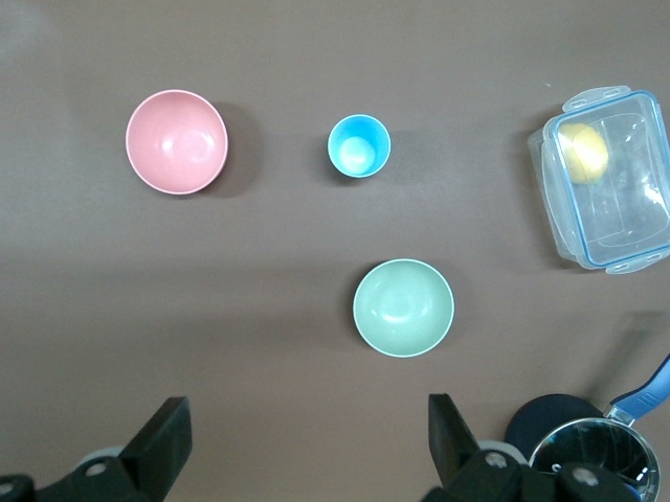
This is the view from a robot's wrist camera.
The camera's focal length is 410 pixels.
### does the gripper need to shift right to line up with the green bowl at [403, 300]
Write 1 for yes and 0 for no.
1

### how far away is the green bowl from the camera in this shot
A rough figure will do.
591 mm

